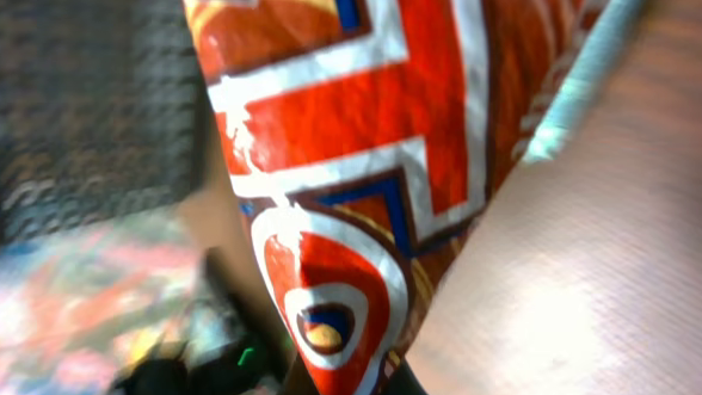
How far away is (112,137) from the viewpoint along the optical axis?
46.7 cm

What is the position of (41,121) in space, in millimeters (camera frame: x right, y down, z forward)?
(-337, -83, 408)

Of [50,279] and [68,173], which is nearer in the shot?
[68,173]

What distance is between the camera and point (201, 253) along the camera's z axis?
0.679 meters

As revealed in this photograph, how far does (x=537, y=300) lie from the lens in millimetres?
224

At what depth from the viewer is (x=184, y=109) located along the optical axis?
19.88 inches

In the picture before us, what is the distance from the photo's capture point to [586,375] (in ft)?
0.684

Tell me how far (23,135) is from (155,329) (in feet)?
2.741

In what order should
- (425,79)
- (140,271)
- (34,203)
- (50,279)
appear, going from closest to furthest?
(425,79) → (34,203) → (50,279) → (140,271)

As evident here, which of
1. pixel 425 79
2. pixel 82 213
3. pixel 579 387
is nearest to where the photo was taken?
pixel 425 79

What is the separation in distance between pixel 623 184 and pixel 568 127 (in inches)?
1.49

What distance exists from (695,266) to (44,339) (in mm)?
1218

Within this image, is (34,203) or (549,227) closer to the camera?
(549,227)

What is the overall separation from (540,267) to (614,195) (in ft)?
0.183

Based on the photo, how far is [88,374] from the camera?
103.0 centimetres

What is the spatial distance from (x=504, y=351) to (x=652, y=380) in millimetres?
76

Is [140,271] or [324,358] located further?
[140,271]

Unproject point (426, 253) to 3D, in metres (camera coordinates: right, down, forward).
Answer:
(0.012, 0.009, 0.064)

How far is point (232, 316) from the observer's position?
0.526m

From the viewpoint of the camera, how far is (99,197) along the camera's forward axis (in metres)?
0.502

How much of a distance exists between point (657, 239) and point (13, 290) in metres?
1.124

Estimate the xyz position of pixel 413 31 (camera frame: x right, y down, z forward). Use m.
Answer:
(0.009, -0.023, 0.055)

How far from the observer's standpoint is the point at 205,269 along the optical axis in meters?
0.612
